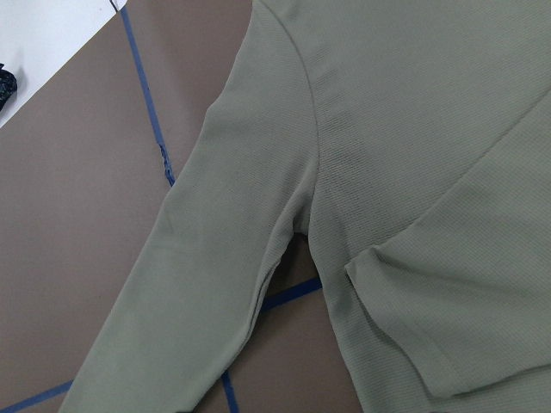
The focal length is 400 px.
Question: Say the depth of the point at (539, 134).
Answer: 25.5 centimeters

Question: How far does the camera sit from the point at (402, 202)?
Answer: 29.5 centimeters

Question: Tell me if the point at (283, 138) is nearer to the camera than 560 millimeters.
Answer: yes

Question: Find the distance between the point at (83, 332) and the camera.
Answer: 45.7 centimeters

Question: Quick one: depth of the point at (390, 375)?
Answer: 28.2 centimeters

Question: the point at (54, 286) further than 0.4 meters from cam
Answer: yes

